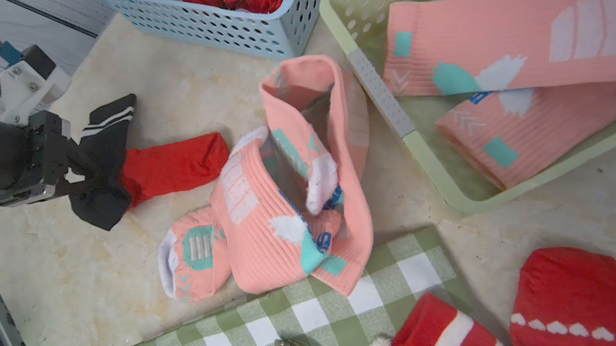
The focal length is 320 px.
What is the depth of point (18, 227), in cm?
47.1
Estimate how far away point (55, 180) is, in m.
0.292
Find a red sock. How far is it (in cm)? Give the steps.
Position in the image: (181, 166)
Opposite edges: (168, 144), (182, 190)
Span in pixels = sqrt((182 - 168)^2 + (190 - 144)^2) = 48 px
True span: about 5.6 cm
Depth = focal length * true span / span in pixels = 320 * 5.6 / 48 = 37.3 cm
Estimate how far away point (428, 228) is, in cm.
26.9
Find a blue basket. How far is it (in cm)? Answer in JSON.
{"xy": [274, 34], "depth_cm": 32.3}
